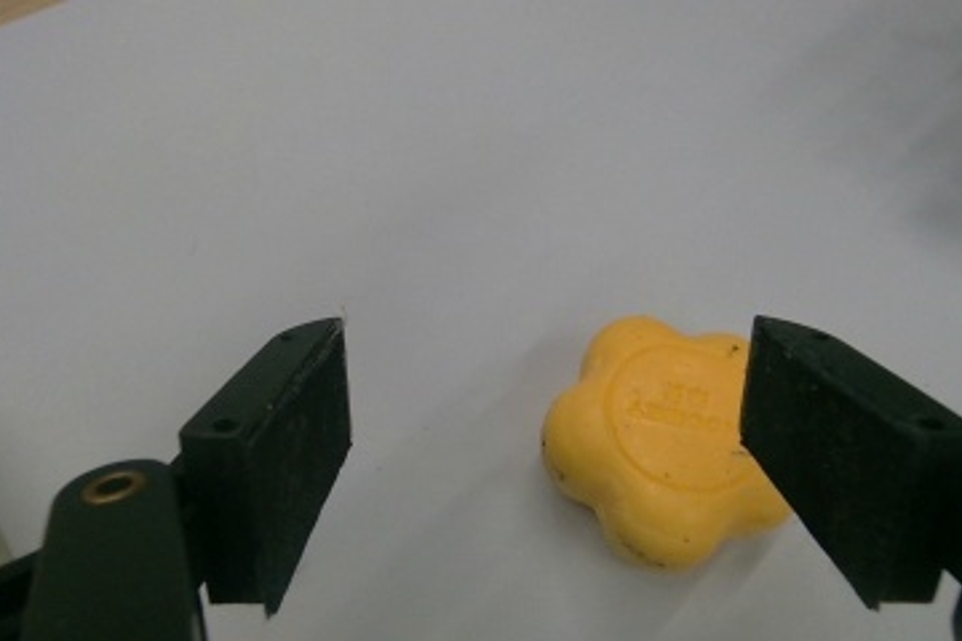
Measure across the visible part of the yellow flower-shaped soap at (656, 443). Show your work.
Physical size ~ 6.4 cm
Edges: (624, 320), (689, 568)
Apparent size = sqrt((689 - 624)**2 + (568 - 320)**2) = 256 px
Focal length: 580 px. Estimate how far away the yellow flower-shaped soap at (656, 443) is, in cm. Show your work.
Depth = focal length * physical size / apparent size = 580 * 6.4 / 256 = 14.5 cm
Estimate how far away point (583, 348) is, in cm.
19.0
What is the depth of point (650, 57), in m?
0.266
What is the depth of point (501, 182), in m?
0.228
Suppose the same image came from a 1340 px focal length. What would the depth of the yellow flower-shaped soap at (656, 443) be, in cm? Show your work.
Depth = focal length * physical size / apparent size = 1340 * 6.4 / 256 = 33.5 cm
